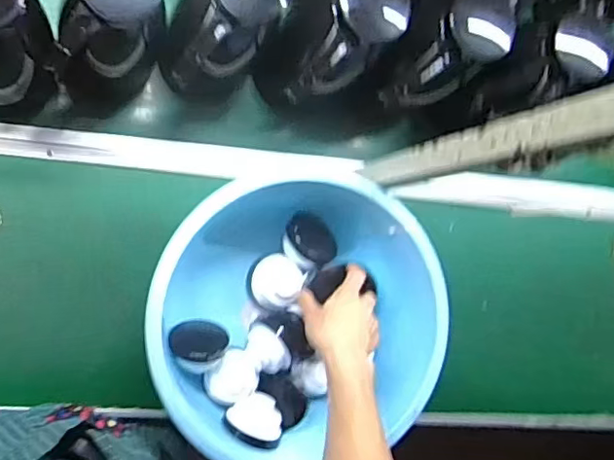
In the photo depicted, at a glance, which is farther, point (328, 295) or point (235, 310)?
point (235, 310)

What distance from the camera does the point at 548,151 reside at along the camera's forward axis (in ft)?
1.602

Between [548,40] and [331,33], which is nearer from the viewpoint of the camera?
[331,33]

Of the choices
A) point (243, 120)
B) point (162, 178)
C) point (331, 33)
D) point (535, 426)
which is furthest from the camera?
point (535, 426)

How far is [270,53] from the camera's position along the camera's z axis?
0.766 m

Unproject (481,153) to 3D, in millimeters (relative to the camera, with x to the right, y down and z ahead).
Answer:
(148, -67, 549)

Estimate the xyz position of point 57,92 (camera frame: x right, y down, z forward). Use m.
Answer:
(-0.331, -0.183, 0.692)

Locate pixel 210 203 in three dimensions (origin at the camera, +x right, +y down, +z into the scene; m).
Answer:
(-0.111, -0.029, 0.621)

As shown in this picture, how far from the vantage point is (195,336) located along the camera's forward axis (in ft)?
2.354

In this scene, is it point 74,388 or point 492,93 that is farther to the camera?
point 492,93

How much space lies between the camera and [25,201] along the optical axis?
65.6 cm

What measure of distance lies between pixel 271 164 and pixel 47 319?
0.361 m

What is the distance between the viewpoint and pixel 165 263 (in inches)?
23.80

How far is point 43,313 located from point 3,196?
0.525 ft

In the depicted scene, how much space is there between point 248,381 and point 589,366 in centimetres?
75.8

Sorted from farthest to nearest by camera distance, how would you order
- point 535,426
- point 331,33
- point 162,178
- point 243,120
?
1. point 535,426
2. point 243,120
3. point 162,178
4. point 331,33

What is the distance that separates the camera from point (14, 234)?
652 millimetres

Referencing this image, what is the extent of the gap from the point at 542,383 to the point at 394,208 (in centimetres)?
75.6

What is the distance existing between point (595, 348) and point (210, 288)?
2.614 ft

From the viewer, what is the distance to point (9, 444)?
19.02 inches

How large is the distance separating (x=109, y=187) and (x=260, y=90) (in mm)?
254

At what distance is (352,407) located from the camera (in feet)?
1.812

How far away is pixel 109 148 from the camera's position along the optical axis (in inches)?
27.73
